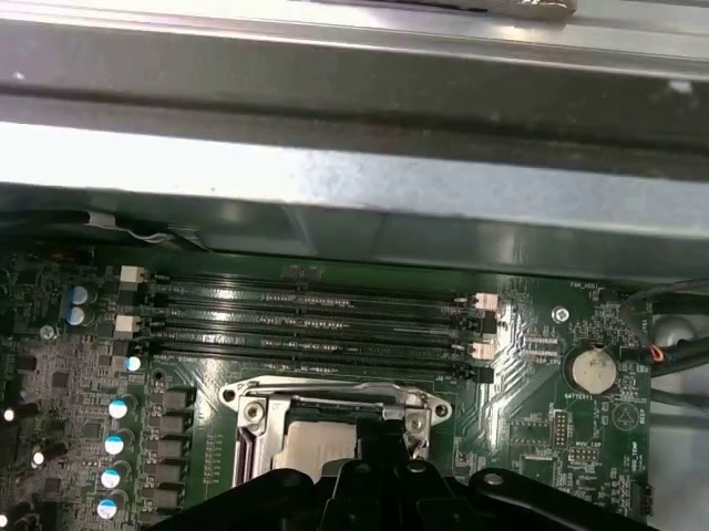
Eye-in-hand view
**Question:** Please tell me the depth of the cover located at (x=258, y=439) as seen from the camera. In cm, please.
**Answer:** 18.6 centimetres.

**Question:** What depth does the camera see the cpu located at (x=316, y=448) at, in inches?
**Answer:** 7.3 inches.

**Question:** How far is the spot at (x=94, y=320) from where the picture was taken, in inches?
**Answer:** 7.6 inches.

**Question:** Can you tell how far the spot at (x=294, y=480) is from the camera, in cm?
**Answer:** 10.8 centimetres.

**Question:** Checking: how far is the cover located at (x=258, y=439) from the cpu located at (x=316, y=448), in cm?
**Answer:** 2.5 centimetres.

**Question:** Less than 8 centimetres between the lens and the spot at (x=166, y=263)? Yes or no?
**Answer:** No.

